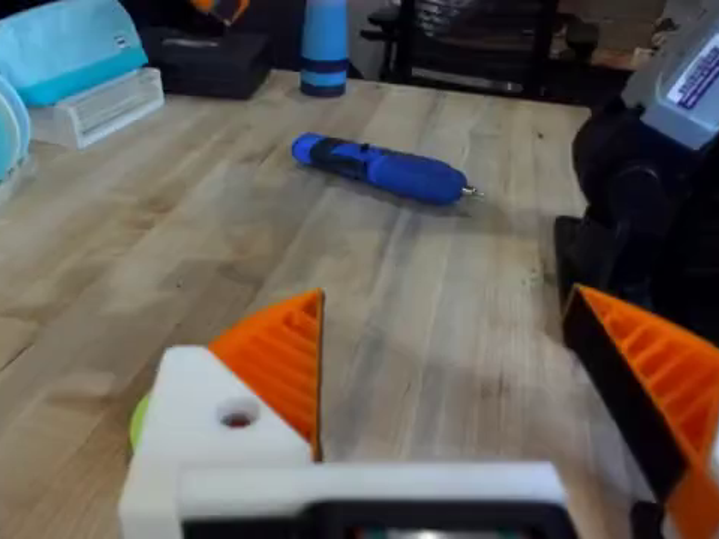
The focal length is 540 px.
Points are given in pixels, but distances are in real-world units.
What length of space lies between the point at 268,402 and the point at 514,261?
1.376ft

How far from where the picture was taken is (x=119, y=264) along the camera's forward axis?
47.0 centimetres

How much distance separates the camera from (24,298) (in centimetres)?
42.3

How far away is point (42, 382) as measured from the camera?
1.164ft

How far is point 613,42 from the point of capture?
5.704 ft

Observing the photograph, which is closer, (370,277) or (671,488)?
(671,488)

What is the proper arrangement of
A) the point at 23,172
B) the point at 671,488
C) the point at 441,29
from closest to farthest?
the point at 671,488 < the point at 23,172 < the point at 441,29

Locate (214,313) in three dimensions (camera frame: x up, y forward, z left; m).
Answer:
(-0.035, 0.427, 0.116)

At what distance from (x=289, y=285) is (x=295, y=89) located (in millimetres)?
522

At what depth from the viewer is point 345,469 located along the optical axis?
0.104 meters

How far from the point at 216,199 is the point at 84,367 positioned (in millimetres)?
254

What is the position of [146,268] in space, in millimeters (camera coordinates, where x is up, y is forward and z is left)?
(1, 467, 188)

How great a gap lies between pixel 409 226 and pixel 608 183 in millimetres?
198

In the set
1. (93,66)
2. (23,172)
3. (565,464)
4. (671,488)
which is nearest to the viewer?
(671,488)

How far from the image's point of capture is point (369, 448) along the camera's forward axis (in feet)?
1.113

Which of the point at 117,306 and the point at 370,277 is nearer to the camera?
the point at 117,306

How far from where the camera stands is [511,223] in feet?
1.905

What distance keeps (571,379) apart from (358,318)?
0.526 feet

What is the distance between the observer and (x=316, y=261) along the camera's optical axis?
1.630 ft

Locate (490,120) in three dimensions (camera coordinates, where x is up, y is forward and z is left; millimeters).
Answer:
(218, 823, -190)

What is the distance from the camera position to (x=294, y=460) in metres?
0.116

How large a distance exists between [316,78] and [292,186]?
12.14 inches

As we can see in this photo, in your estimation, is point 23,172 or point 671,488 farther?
point 23,172
